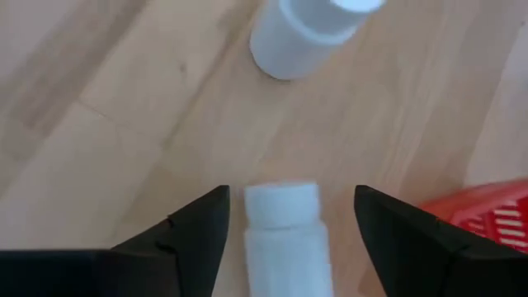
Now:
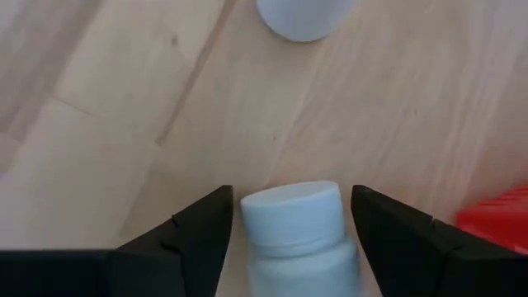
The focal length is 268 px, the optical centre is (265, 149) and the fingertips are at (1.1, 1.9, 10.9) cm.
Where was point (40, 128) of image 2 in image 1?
[63, 127]
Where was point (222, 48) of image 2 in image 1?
[220, 77]
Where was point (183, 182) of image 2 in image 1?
[181, 180]
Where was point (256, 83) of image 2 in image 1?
[245, 107]
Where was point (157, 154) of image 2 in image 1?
[160, 156]
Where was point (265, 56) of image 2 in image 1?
[253, 87]
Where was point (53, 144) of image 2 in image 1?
[72, 142]
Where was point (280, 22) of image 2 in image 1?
[270, 63]
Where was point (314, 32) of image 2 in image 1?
[294, 73]
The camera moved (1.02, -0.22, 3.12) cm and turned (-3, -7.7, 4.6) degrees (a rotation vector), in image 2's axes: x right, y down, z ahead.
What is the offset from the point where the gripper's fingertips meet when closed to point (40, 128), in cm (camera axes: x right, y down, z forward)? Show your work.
Same point in image 1: (63, 127)
Lens distortion: small
Without the rotation = (63, 127) rotated by (3, 7.7, -4.6) degrees = (112, 129)
Shift in x = 112 - 40 = 72 px
Pixels from centre = 112 - 265 = -153 px
Depth = (focal length * move right - pixels from centre * move ahead) / shift = (268 * 1.02 - (-153) * 3.12) / 72 = (273.36 - (-477.36)) / 72 = 750.72 / 72 = 10.4 cm
Right of the camera ~ -8.9 cm
Down from the camera ~ -0.8 cm
Offset = (right, down, depth) - fingertips = (-8.9, -0.8, 10.4) - (1.1, 1.9, 10.9) = (-10.0, -2.7, -0.5) cm
Is that point where the fingertips would close? no
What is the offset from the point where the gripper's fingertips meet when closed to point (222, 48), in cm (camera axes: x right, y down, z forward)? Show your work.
Same point in image 1: (220, 77)
Lens distortion: small
Without the rotation = (220, 77) rotated by (3, 7.7, -4.6) degrees = (250, 65)
Shift in x = 250 - 222 = 28 px
Pixels from centre = 250 - 265 = -15 px
Depth = (focal length * move right - pixels from centre * move ahead) / shift = (268 * 1.02 - (-15) * 3.12) / 28 = (273.36 - (-46.8)) / 28 = 320.16 / 28 = 11.4 cm
Right of the camera = (x - centre x) * depth / focal length = (222 - 265) * 11.4 / 268 = -1.8 cm
Down from the camera = (y - centre y) * depth / focal length = (48 - 149) * 11.4 / 268 = -4.3 cm
Offset = (right, down, depth) - fingertips = (-1.8, -4.3, 11.4) - (1.1, 1.9, 10.9) = (-2.9, -6.2, 0.5) cm
Is that point where the fingertips would close? no
